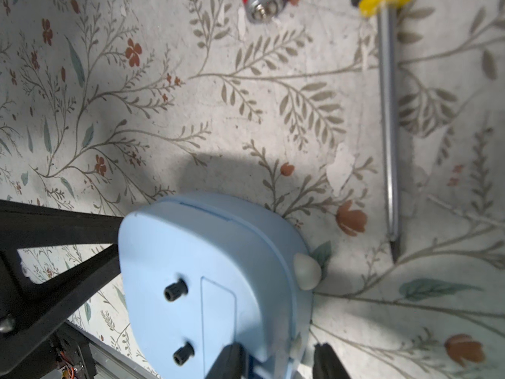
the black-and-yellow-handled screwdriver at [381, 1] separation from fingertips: 0.11 meters
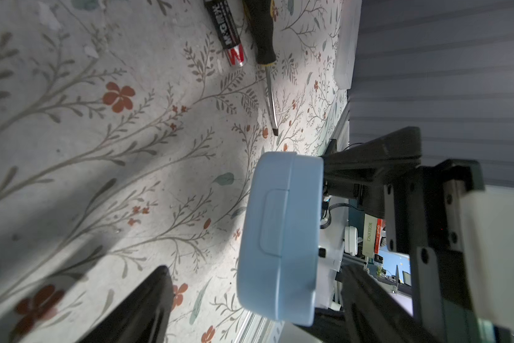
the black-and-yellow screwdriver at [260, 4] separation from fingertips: 0.17 meters
